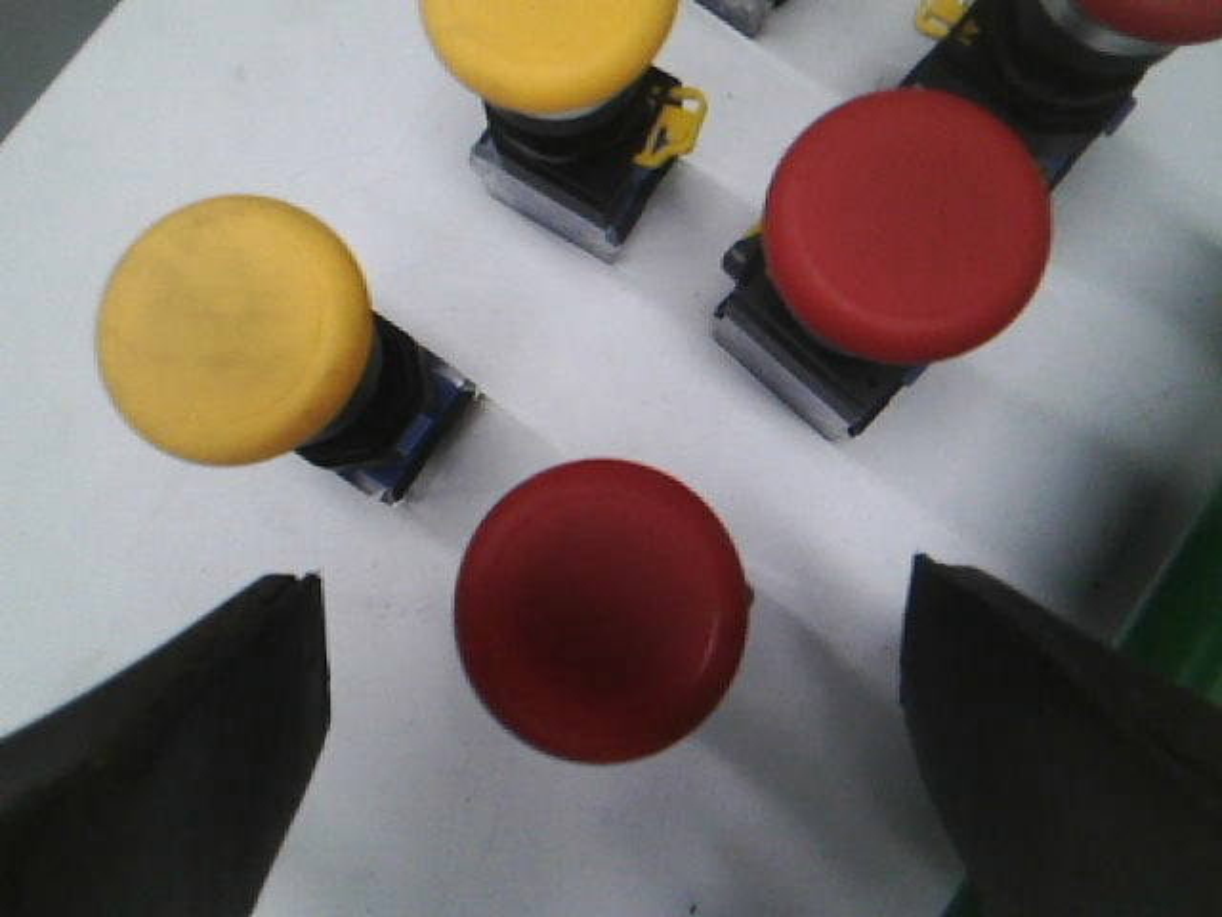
(1) would the red button at [602, 608] be more than 0.68 inches across
Answer yes or no.
Solution: Yes.
